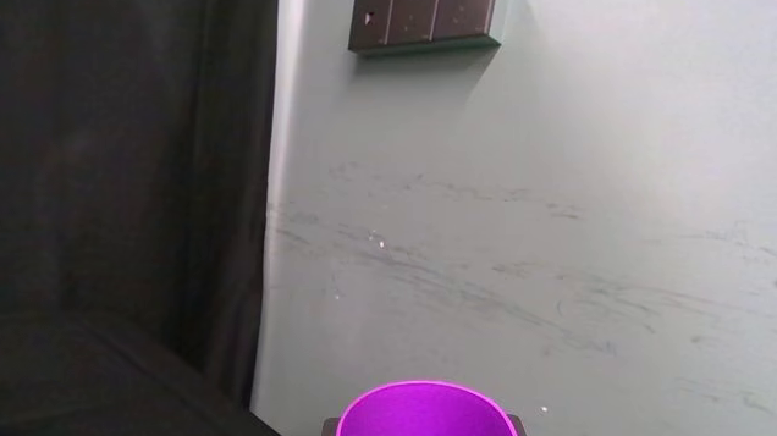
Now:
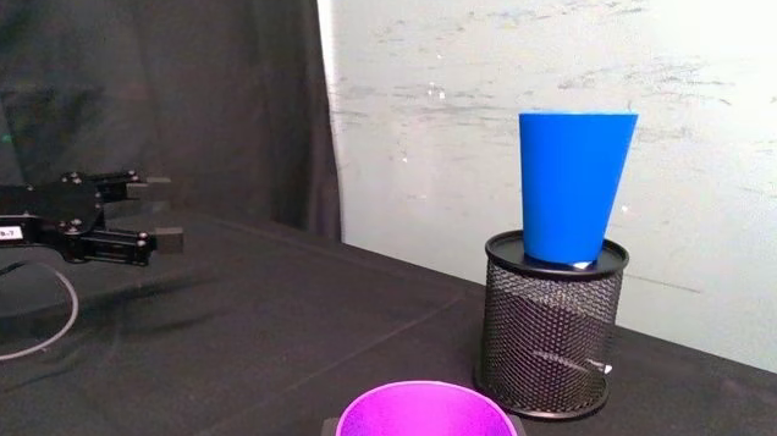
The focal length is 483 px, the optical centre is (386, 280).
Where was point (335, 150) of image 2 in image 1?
[271, 269]
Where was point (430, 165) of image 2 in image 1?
[360, 310]
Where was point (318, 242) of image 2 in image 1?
[204, 393]
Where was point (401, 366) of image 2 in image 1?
out of view
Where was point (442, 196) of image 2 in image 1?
[367, 344]
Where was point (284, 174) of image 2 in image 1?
[208, 286]
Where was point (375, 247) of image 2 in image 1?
[293, 378]
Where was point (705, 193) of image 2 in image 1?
[625, 416]
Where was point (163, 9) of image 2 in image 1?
[106, 109]
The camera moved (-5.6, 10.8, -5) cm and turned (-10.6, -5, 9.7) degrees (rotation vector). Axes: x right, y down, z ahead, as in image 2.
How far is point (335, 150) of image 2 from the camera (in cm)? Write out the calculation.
Match in image 1: (271, 269)
Lens distortion: small
With the camera's turn undone = (271, 269) rotated by (10.6, 5, -9.7) degrees = (305, 196)
Shift in y = 196 - 150 = 46 px
Pixels from centre = 196 - 280 = -84 px
Depth = (focal length · move down - pixels from centre · move ahead) / shift = (483 · 10.8 - (-84) · (-5)) / 46 = (5216.4 - 420) / 46 = 4796.4 / 46 = 104.3 cm
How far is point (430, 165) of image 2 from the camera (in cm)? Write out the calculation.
Match in image 1: (360, 310)
Lens distortion: small
With the camera's turn undone = (360, 310) rotated by (10.6, 5, -9.7) degrees = (400, 221)
Shift in y = 221 - 165 = 56 px
Pixels from centre = 221 - 280 = -59 px
Depth = (focal length · move down - pixels from centre · move ahead) / shift = (483 · 10.8 - (-59) · (-5)) / 56 = (5216.4 - 295) / 56 = 4921.4 / 56 = 87.9 cm
